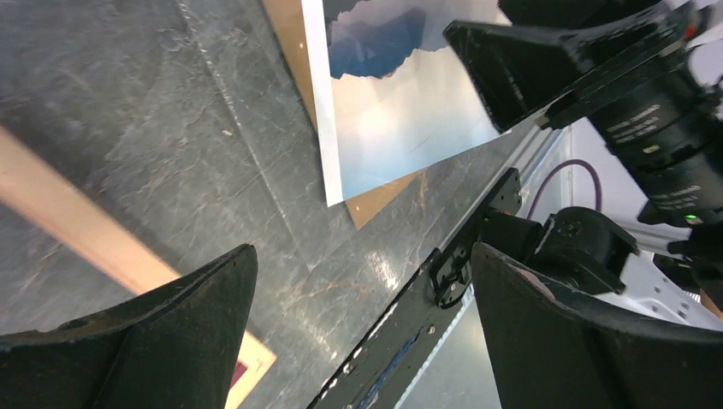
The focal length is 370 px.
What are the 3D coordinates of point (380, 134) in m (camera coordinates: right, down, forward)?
(0.015, -0.055, 0.294)

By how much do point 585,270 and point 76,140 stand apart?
1.268 ft

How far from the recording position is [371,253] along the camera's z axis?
32.4 centimetres

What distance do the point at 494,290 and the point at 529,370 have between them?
2.9 centimetres

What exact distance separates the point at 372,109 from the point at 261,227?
0.121m

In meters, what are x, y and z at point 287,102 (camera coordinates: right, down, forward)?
(-0.047, -0.064, 0.234)

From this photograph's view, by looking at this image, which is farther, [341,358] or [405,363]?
[405,363]

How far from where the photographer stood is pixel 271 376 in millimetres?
275

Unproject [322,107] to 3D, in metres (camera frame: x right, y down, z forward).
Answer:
(-0.026, -0.065, 0.248)

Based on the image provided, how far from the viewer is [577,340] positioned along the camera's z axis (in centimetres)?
7.3

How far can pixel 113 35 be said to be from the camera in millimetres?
165

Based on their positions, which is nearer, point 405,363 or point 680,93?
point 680,93

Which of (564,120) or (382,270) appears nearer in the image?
(564,120)

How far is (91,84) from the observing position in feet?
0.537

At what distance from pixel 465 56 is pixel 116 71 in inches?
7.77

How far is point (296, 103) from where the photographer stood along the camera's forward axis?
23.9 cm

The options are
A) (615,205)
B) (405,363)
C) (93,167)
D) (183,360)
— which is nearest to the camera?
(183,360)

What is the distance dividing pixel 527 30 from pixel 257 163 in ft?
0.588

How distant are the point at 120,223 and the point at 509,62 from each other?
0.234 metres

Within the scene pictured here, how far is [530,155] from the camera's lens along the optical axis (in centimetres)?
52.3

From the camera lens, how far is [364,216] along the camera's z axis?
0.994ft

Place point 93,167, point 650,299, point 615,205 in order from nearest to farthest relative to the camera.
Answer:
1. point 93,167
2. point 650,299
3. point 615,205

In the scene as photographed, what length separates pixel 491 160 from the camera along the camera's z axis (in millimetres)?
445
